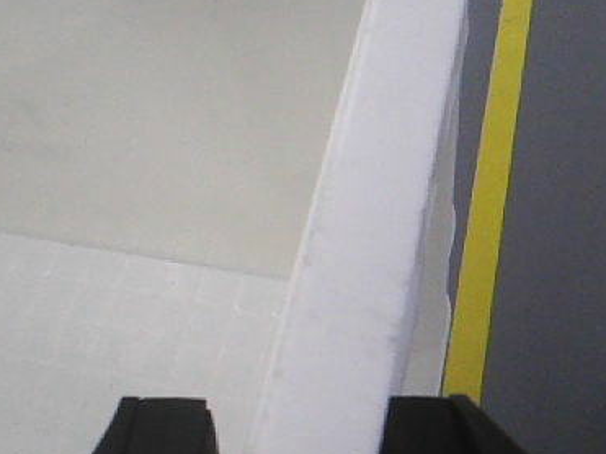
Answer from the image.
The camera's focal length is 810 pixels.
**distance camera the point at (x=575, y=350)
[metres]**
~1.193 metres

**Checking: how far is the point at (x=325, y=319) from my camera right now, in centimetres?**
~10.4 centimetres

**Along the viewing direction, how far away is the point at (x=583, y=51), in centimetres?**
~144.2 centimetres

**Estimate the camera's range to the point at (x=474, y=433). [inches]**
~3.9 inches

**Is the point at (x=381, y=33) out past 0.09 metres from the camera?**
yes

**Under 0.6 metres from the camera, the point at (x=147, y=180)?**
yes

